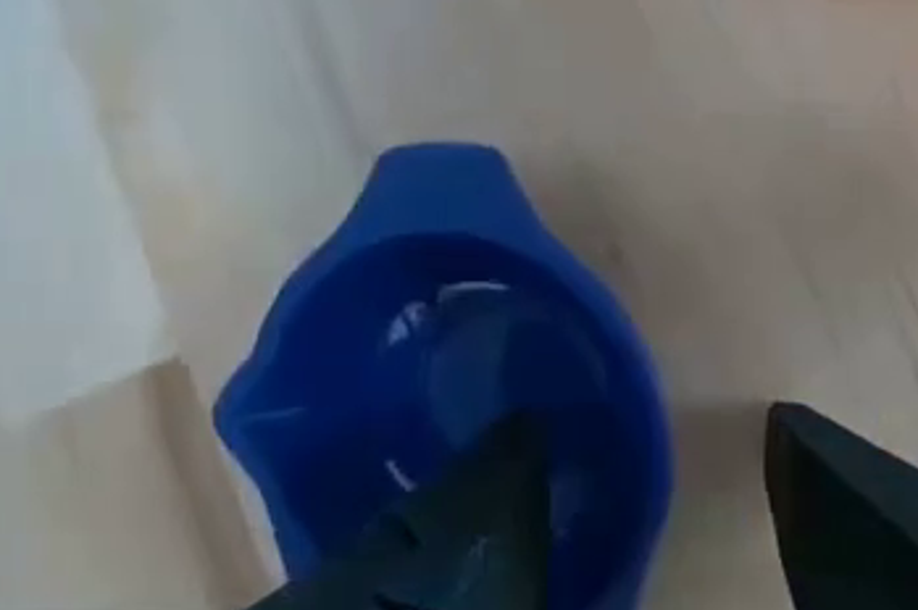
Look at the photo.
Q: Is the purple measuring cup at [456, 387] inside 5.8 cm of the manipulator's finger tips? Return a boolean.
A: true
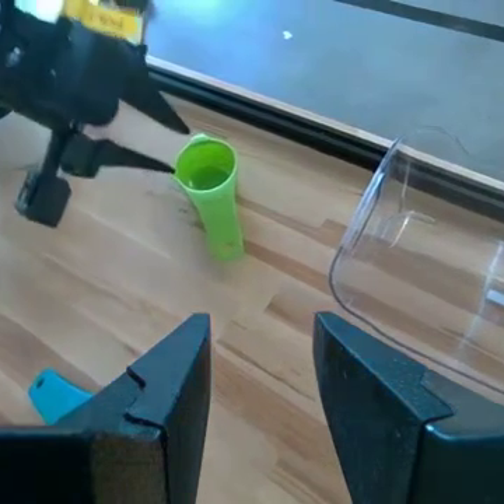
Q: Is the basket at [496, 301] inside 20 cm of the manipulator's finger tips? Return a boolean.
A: false
